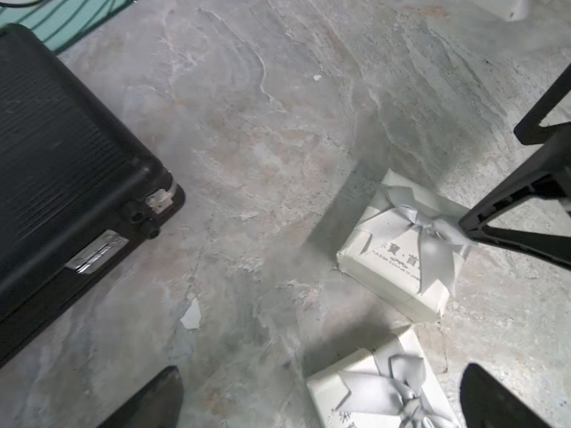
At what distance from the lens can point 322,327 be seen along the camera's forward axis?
8.44 inches

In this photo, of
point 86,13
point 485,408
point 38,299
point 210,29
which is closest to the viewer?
point 485,408

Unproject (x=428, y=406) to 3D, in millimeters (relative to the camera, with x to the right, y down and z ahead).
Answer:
(82, 103, 155)

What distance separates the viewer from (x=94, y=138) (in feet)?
0.731

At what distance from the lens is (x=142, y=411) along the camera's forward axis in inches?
3.08

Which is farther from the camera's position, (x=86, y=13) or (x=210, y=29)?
(x=86, y=13)

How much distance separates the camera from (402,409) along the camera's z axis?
0.156 metres

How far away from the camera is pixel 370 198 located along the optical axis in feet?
0.814

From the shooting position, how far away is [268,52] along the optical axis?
328 millimetres

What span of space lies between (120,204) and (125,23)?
0.893 feet

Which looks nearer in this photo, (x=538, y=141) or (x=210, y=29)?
(x=538, y=141)

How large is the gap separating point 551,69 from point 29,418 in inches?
21.45

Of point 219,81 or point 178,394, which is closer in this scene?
point 178,394

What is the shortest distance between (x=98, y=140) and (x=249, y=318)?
16.1 centimetres

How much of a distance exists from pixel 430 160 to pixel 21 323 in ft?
1.088

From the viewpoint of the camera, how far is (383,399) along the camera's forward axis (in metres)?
0.159

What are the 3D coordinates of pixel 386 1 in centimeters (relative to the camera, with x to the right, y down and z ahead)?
(12.8, -24.9, 34.3)

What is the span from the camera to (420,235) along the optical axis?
0.580 ft

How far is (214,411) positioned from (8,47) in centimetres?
31.5

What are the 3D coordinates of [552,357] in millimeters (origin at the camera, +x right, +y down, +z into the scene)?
(196, 98, 187)

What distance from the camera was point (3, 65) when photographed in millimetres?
255

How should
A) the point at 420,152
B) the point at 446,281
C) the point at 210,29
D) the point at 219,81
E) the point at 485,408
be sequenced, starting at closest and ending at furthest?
the point at 485,408, the point at 446,281, the point at 420,152, the point at 219,81, the point at 210,29

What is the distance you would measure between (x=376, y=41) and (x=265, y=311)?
0.980ft
